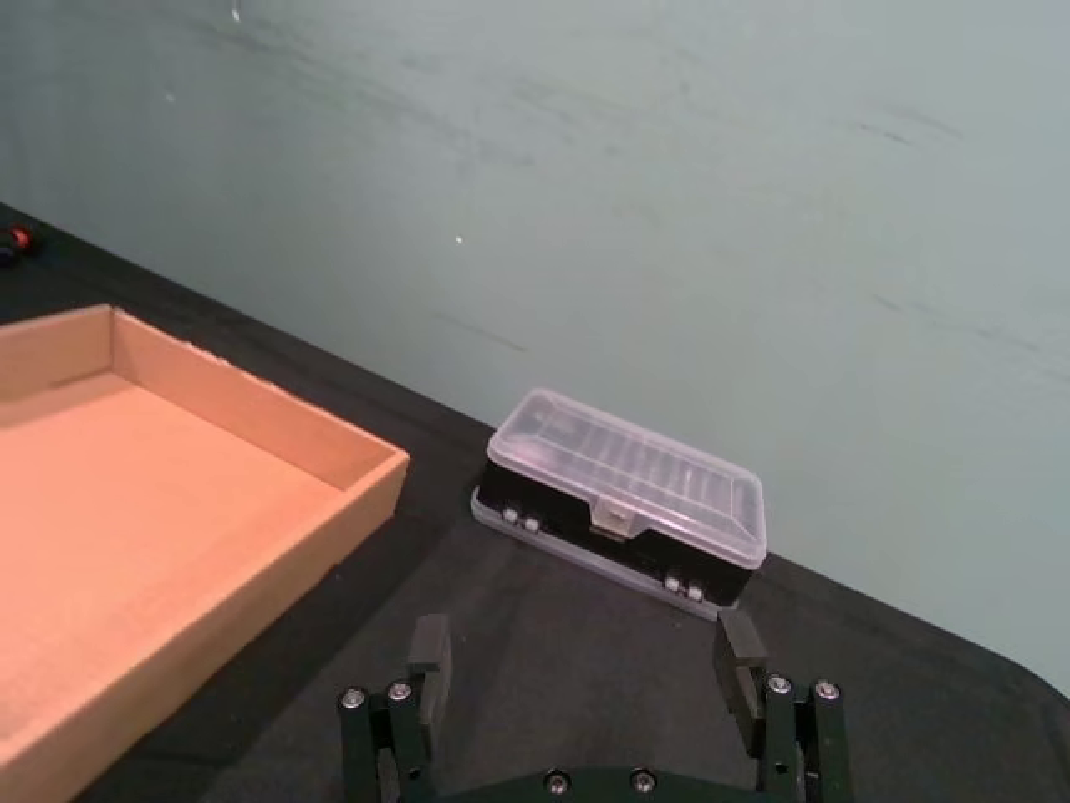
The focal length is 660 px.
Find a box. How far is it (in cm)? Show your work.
Pixel: (614, 497)
Edge pixels: (488, 445), (763, 559)
Size in the image = √((763 - 488)² + (559 - 445)²) = 298 px
Actual size ≈ 15.2 cm
Depth = focal length × actual size / size in the image = 660 × 15.2 / 298 = 33.7 cm
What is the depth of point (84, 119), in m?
0.84
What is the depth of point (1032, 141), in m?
0.52
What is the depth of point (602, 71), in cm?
61.0
